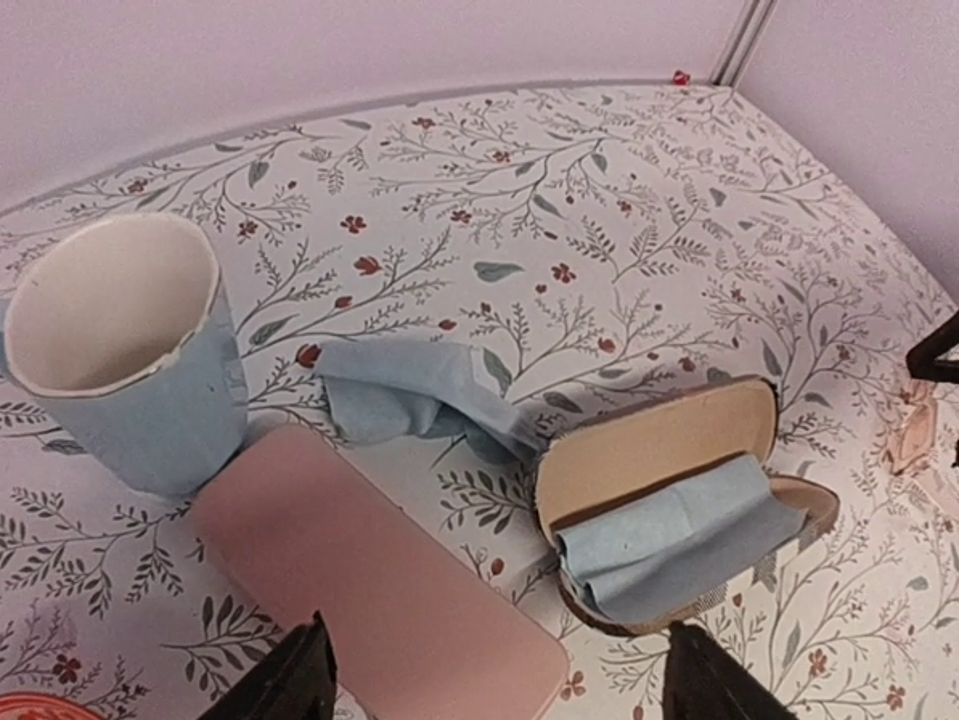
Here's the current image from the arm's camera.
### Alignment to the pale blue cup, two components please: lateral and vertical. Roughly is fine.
16 cm left, 2 cm up

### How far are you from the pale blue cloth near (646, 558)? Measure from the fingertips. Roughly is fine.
17 cm

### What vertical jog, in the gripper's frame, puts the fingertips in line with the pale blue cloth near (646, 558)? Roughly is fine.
9 cm down

